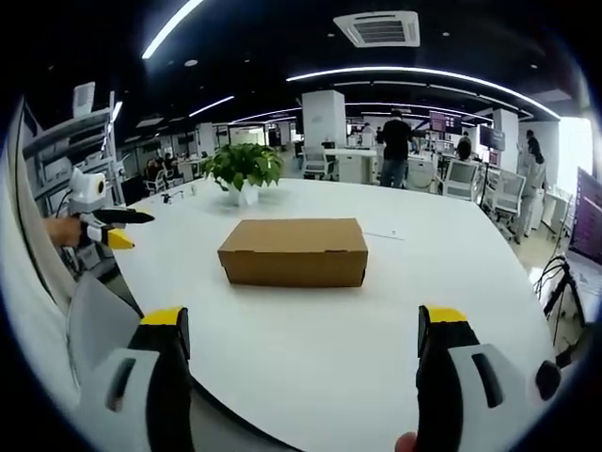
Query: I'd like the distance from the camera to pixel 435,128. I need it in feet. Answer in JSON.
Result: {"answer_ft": 8}
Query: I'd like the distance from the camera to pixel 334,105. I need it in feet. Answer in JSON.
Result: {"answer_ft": 16}
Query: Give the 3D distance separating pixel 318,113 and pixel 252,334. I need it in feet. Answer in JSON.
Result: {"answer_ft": 19}
